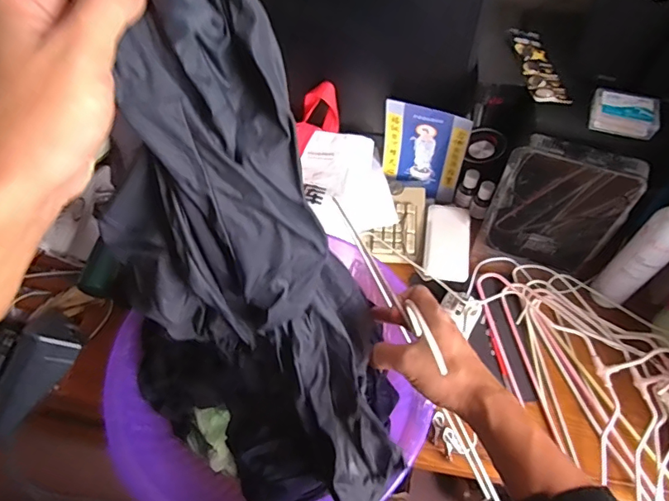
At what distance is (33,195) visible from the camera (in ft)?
0.77

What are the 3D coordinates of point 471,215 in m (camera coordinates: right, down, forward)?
(0.252, -0.064, 0.899)

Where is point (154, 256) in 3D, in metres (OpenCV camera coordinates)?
(-0.139, 0.005, 0.379)

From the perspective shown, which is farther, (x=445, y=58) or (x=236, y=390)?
(x=445, y=58)

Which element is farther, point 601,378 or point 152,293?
point 601,378

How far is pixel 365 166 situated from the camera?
0.87 metres

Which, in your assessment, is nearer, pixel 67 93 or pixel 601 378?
pixel 67 93

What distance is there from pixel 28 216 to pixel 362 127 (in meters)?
0.69

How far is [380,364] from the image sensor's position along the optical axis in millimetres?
428

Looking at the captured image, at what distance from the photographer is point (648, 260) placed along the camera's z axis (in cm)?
68.1

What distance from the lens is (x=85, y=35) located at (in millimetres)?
224

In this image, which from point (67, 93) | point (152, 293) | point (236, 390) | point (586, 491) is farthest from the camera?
point (236, 390)

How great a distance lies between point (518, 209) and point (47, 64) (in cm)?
82.7

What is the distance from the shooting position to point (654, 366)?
0.70 metres

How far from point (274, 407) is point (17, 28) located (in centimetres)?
49.3

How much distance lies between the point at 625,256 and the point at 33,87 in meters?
0.75

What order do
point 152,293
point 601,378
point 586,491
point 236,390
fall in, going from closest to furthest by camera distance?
point 586,491, point 152,293, point 236,390, point 601,378

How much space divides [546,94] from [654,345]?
0.40 meters

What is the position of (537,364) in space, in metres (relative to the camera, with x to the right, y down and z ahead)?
(0.318, 0.178, 0.755)

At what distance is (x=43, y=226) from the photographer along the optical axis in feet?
0.83

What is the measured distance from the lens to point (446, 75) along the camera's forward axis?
2.527ft

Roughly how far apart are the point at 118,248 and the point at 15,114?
7.60 inches

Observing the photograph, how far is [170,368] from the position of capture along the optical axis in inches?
23.65
